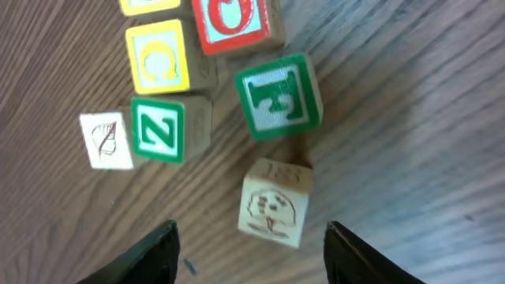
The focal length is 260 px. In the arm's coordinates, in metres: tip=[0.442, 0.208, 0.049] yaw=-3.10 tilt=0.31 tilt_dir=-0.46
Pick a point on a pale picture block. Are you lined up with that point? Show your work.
Pale picture block: pixel (271, 207)
Going straight down, the gripper lands at: (264, 202)
Error right in the picture: about 0.004 m
Error up in the picture: about -0.001 m
Picture right, in the arm's axes = (cos(yaw), sin(yaw)) = (cos(-3.10), sin(-3.10)) = (-0.999, -0.042)
Picture up, in the arm's axes = (-sin(yaw), cos(yaw)) = (0.042, -0.999)
Move = error right * picture right + error up * picture up = 0.004 * (-0.999, -0.042) + (-0.001) * (0.042, -0.999) = (-0.004, 0.001) m
New position = tip + move = (0.442, 0.208) + (-0.004, 0.001) = (0.438, 0.209) m
Distance to move = sqrt((-0.004)^2 + 0.001^2) = 0.004 m
Lined up (within 0.02 m)? 0.004 < 0.02, so yes
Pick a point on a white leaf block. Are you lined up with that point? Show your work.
White leaf block: pixel (106, 141)
Going straight down, the gripper lands at: (264, 202)
Error right in the picture: about -0.086 m
Error up in the picture: about 0.023 m
Picture right, in the arm's axes = (cos(yaw), sin(yaw)) = (cos(-3.10), sin(-3.10)) = (-0.999, -0.042)
Picture up, in the arm's axes = (-sin(yaw), cos(yaw)) = (0.042, -0.999)
Move = error right * picture right + error up * picture up = -0.086 * (-0.999, -0.042) + 0.023 * (0.042, -0.999) = (0.087, -0.019) m
New position = tip + move = (0.442, 0.208) + (0.087, -0.019) = (0.529, 0.189) m
Distance to move = sqrt(0.087^2 + (-0.019)^2) = 0.089 m
Lined up (within 0.02 m)? 0.089 >= 0.02, so no
